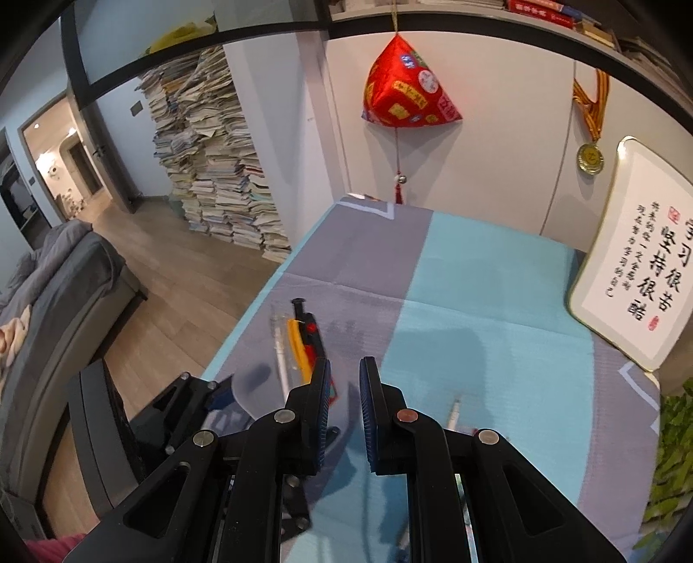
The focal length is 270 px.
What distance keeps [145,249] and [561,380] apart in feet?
7.215

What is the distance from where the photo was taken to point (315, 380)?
0.103m

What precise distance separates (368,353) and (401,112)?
37.6 centimetres

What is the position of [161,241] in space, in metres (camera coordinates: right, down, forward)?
(-1.294, -0.387, 1.541)

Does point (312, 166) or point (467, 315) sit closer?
point (467, 315)

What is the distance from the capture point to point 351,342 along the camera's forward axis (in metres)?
0.279

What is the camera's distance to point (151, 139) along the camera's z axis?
1.421 meters

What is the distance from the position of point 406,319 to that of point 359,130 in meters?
0.492

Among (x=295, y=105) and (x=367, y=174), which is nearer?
(x=295, y=105)

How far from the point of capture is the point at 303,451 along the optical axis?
70 millimetres

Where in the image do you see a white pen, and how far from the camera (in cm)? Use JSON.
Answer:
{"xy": [454, 414], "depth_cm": 21.1}

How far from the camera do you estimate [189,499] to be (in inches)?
1.61

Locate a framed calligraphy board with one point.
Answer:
(633, 260)

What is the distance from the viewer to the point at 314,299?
32.2cm

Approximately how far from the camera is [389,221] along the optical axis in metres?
0.397

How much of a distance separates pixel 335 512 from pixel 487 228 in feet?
1.357

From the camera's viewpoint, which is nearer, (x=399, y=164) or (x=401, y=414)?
(x=401, y=414)

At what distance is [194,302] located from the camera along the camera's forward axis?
1.093m

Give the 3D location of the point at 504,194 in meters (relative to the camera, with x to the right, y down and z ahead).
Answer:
(0.359, -0.228, 0.490)
